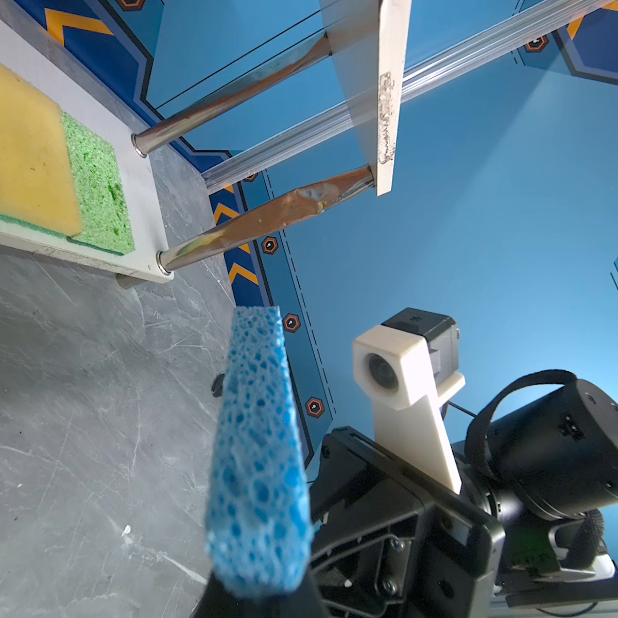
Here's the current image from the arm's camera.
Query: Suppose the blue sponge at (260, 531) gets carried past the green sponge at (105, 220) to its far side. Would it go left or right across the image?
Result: Left
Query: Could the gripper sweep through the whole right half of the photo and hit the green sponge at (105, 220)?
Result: No
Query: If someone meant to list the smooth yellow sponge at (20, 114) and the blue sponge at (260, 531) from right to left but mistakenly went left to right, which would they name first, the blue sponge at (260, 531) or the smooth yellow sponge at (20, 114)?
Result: The smooth yellow sponge
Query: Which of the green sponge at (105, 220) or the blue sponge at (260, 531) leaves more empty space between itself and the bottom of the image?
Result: The green sponge
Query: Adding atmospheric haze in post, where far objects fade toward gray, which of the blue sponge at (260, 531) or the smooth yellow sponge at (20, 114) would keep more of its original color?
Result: The blue sponge
